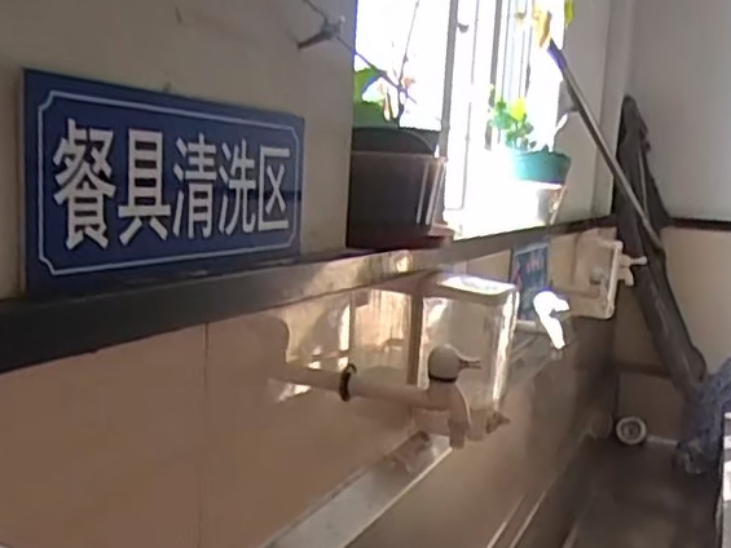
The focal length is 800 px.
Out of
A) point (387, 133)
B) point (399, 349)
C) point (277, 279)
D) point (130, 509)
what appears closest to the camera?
point (130, 509)

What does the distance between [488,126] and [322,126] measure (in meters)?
0.720

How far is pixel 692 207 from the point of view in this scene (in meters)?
2.451

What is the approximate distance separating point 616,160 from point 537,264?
31.89 inches

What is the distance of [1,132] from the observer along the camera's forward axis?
0.403 meters

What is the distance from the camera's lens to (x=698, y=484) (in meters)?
1.988

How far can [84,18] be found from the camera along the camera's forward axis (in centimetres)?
57.0

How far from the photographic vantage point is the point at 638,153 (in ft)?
7.309

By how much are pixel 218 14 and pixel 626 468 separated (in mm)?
2024

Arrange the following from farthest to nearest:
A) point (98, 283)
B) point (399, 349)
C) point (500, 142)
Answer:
point (500, 142)
point (399, 349)
point (98, 283)

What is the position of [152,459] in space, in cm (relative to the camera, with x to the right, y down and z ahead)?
(-14.7, 12.8, 55.2)

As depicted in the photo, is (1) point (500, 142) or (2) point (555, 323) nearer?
(2) point (555, 323)

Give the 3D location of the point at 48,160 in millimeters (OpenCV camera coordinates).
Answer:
(-172, -61, 442)

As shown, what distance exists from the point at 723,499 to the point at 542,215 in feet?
2.032

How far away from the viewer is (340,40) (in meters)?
0.686

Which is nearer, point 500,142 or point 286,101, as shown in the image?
point 286,101

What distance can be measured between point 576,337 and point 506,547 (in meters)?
0.708

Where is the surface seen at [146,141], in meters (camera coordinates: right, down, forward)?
(-0.137, -0.083, 0.511)

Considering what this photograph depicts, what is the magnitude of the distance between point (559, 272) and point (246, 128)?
137.2 cm

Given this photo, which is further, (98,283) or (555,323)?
(555,323)

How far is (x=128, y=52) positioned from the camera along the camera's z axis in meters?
0.604

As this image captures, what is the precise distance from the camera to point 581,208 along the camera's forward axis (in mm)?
2131

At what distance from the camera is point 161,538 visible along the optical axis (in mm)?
588
